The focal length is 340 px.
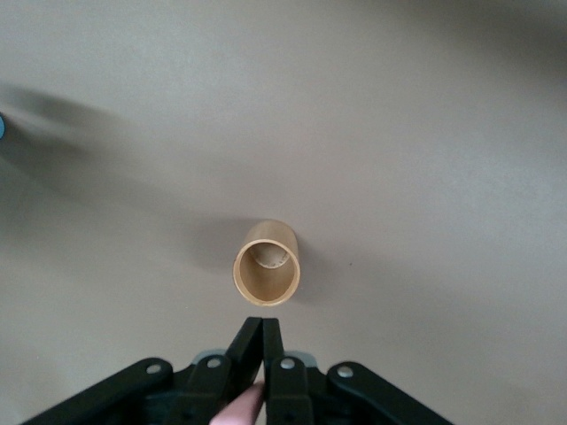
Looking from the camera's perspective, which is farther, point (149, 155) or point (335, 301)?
point (335, 301)

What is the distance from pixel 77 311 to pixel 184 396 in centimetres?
56.1

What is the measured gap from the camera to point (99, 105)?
49.4 cm

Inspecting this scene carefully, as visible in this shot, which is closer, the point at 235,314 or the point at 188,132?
the point at 188,132

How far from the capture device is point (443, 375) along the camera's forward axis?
22.86 inches

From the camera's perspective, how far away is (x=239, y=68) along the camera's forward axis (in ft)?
1.58

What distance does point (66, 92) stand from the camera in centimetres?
49.0

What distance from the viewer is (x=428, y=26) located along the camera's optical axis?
469 mm

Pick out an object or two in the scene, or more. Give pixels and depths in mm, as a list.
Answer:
- pink chopstick (241, 408): 113 mm

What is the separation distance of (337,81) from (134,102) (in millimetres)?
293

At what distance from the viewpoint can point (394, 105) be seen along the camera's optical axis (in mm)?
491

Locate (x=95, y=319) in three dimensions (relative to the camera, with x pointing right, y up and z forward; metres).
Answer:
(-0.315, -0.174, 0.562)

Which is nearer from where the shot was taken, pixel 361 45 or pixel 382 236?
pixel 361 45

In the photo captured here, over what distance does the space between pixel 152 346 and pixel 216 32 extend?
0.50 meters

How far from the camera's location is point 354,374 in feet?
0.38

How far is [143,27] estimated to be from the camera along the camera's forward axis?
1.548 ft

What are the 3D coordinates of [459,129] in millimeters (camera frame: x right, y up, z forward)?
(254, 123, 498)

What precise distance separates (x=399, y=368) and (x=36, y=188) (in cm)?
65.0
